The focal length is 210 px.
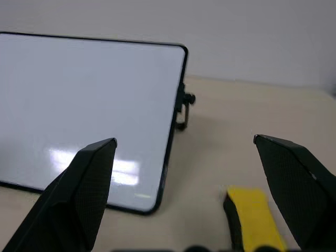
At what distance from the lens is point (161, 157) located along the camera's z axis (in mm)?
220

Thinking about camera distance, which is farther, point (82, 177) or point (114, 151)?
point (114, 151)

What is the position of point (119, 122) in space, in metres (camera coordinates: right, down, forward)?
(-0.052, -0.004, 0.238)

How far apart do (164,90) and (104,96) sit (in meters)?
0.073

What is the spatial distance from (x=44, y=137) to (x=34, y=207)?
206 millimetres

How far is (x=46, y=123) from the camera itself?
0.803 feet

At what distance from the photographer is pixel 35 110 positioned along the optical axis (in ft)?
0.826

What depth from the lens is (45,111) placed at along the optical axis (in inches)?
9.88

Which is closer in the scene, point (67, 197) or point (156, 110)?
point (67, 197)

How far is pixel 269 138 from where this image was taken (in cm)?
9.3

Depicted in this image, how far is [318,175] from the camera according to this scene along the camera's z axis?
0.065 m

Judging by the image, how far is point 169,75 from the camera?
254 millimetres

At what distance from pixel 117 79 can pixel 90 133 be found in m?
0.075

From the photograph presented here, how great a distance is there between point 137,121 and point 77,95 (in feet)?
0.280

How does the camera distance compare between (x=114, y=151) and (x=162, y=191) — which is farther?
(x=162, y=191)

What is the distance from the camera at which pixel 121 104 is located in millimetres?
246

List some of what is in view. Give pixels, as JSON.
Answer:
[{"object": "eraser", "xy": [253, 215]}]

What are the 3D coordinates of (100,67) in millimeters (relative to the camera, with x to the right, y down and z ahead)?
(-84, -75, 269)
